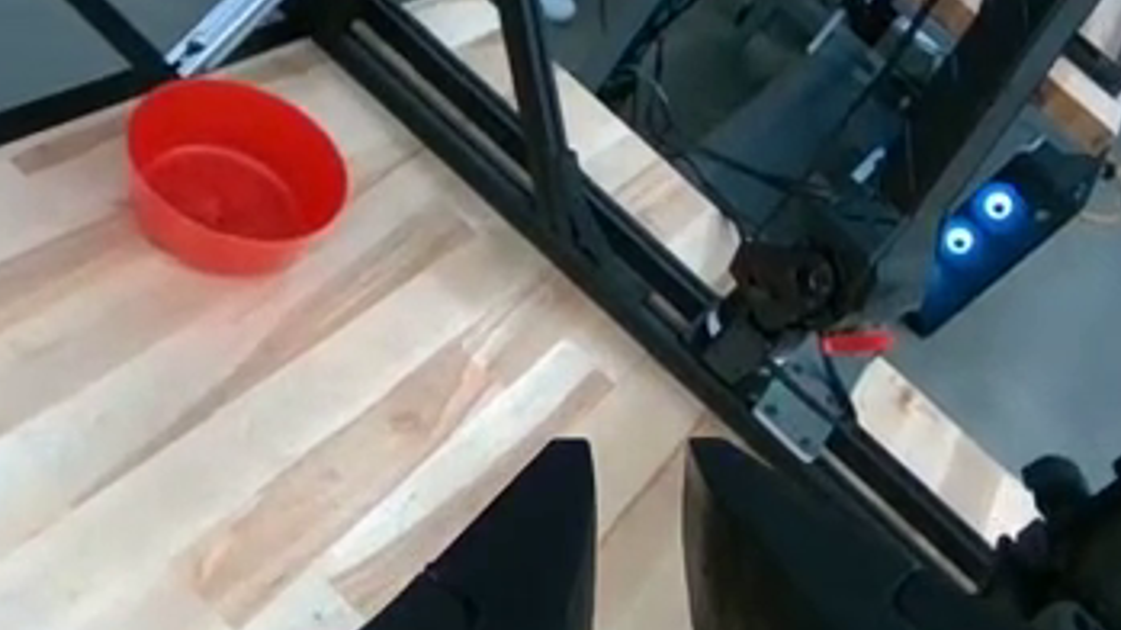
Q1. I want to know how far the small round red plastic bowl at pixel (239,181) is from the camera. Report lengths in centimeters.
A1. 60.7

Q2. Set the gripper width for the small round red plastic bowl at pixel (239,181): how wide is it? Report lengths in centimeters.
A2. 11.4

